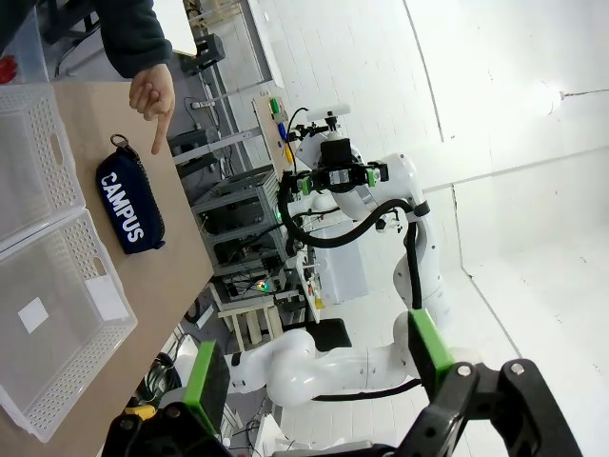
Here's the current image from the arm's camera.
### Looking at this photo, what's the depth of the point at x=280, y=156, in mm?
2368 millimetres, roughly.

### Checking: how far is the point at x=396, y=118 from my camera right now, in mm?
About 3941 millimetres from the camera.

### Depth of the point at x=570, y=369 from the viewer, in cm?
Estimated at 230.6 centimetres.

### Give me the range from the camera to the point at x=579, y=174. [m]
It's 3.733 metres away.

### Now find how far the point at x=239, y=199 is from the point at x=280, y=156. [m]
The distance is about 0.413 metres.

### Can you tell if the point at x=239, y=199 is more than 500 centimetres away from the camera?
No.

